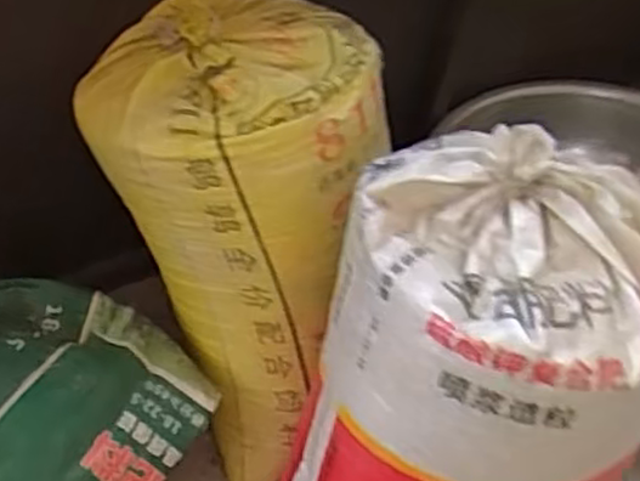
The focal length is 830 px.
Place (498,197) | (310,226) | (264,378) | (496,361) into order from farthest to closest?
(264,378) > (310,226) > (498,197) > (496,361)

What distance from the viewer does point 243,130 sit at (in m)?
1.04

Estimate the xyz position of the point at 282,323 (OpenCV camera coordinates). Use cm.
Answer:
(-5.7, 11.5, 117.5)

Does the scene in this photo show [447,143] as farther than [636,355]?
Yes

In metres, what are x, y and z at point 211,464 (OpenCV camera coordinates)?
(-0.178, 0.362, 1.353)

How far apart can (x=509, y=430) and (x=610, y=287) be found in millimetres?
177

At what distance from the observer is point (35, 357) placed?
113.2 centimetres

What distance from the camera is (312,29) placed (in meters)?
1.13

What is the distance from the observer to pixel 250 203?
1.06m

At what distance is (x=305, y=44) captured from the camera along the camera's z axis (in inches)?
44.11

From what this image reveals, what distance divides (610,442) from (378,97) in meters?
0.51

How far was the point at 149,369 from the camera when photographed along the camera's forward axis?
3.911ft

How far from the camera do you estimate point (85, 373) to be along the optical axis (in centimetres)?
114.2

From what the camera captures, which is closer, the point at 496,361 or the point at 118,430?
the point at 496,361

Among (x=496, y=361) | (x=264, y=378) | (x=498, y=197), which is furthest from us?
(x=264, y=378)

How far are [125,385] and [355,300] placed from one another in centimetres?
39.0

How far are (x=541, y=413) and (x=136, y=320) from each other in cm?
58.7

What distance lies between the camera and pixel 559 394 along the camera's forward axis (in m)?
0.88

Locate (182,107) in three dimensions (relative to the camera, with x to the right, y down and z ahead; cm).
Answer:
(-17.4, -16.8, 103.7)

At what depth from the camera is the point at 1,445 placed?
106.8cm

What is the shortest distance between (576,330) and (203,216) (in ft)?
1.47

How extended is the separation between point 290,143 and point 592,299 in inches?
14.63

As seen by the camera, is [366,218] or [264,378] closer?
[366,218]
